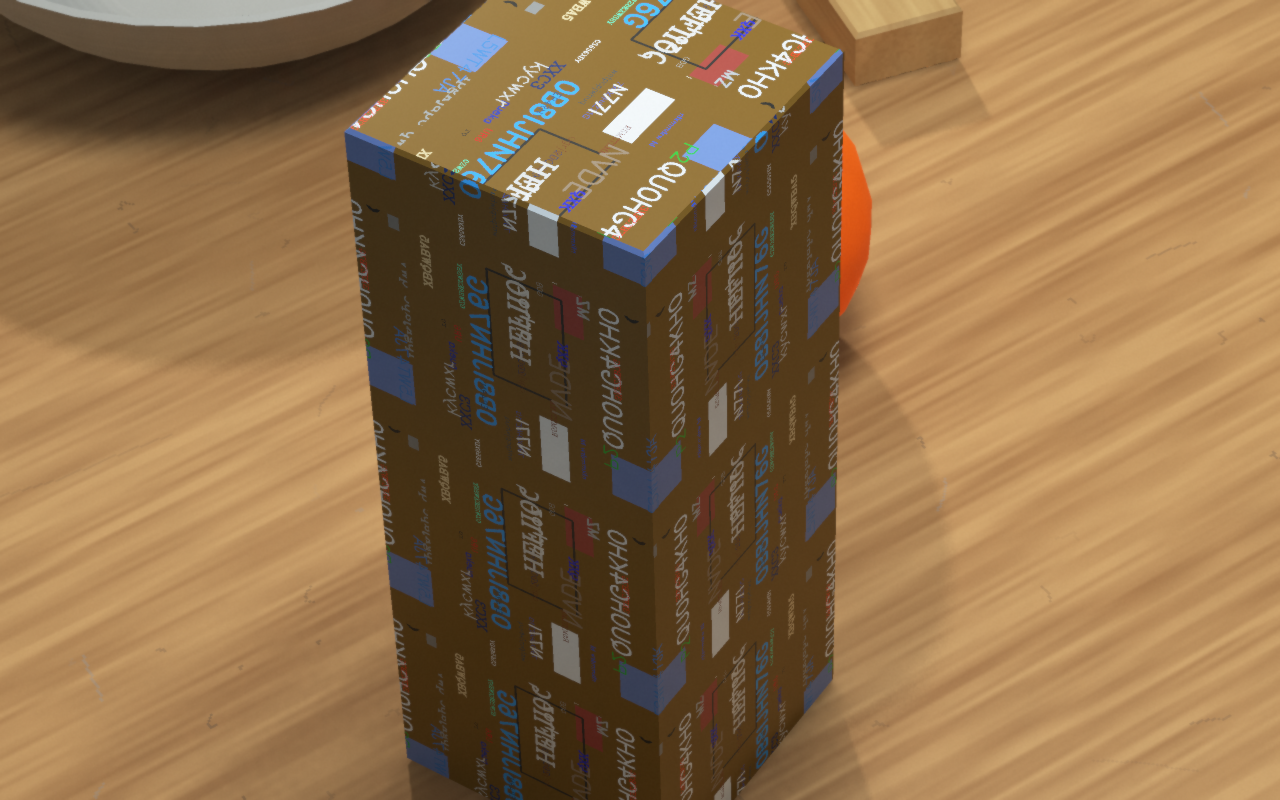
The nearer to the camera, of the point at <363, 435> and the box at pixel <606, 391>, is the box at pixel <606, 391>.
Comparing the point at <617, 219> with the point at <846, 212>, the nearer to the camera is the point at <617, 219>.
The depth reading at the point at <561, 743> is 81.0 centimeters.
